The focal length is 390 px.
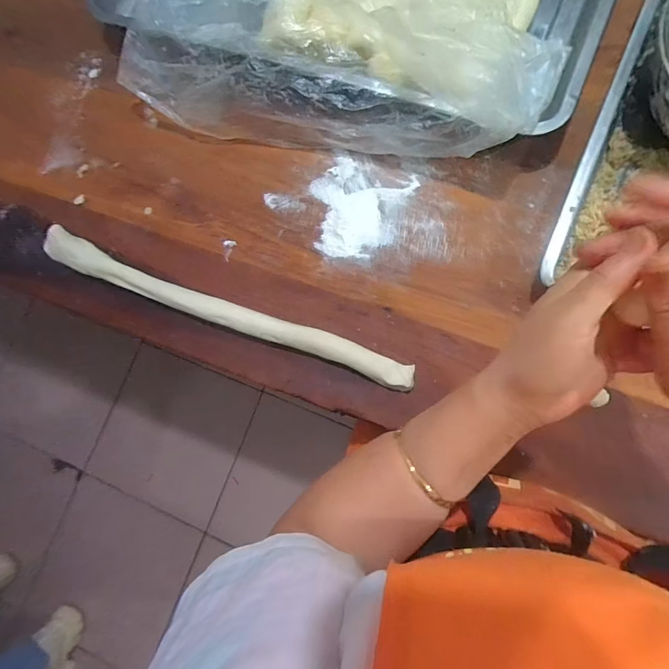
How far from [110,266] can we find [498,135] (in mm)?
436

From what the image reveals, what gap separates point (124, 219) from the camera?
46.8 cm

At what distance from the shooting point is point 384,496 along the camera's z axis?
0.914 ft

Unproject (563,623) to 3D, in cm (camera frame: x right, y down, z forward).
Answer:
(9.1, 11.5, 15.6)

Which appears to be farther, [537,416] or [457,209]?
[457,209]

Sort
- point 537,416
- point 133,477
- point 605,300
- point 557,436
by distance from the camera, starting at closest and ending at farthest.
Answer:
point 605,300 < point 537,416 < point 557,436 < point 133,477

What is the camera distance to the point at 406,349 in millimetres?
417

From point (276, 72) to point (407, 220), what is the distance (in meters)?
0.211

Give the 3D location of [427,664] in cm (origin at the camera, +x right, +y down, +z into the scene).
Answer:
(3.4, 12.3, 14.5)

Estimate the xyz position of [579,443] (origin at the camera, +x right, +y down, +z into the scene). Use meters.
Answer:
(0.238, 0.106, 0.381)

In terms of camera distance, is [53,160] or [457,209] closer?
[457,209]

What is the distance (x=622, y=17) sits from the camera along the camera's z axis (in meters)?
0.444

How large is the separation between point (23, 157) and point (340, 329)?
1.497 feet

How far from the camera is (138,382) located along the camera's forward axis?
45.39 inches

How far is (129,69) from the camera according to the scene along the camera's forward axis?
0.456 m

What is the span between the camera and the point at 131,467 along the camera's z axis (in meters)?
1.204

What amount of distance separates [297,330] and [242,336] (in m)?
0.066

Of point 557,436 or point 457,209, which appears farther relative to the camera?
point 457,209

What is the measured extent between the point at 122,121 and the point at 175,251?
194 millimetres

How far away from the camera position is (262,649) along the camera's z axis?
0.569ft

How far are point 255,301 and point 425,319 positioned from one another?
18.9 centimetres

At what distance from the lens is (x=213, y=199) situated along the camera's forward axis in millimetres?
469

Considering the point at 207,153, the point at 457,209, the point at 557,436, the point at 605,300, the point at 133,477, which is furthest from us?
the point at 133,477
